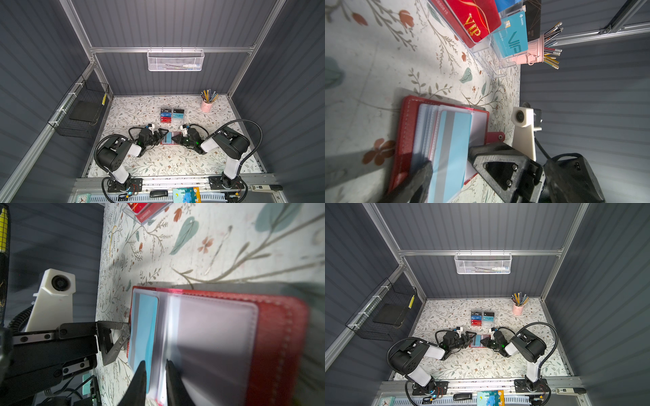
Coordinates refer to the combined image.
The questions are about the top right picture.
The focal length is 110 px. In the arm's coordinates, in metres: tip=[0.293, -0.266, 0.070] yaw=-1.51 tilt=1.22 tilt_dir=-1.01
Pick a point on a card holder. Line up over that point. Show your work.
Card holder: at (405, 133)
Going straight down, the gripper lands at: (445, 158)
Gap right in the picture ≈ -0.032 m
Gap up in the picture ≈ 0.030 m
Picture right, in the arm's axes = (cos(yaw), sin(yaw)) = (cos(-1.51), sin(-1.51)) = (0.061, -0.998)
Picture up, in the arm's axes = (-sin(yaw), cos(yaw)) = (0.998, 0.061)
Move = gap right × picture right + gap up × picture up = -0.032 × (0.061, -0.998) + 0.030 × (0.998, 0.061) = (0.028, 0.034) m
New position = tip + move = (0.293, -0.266) + (0.028, 0.034) = (0.321, -0.232) m
Length of the move = √(0.028² + 0.034²) = 0.044 m
Lined up before moving (within 0.02 m)? 0.044 ≥ 0.02, so no
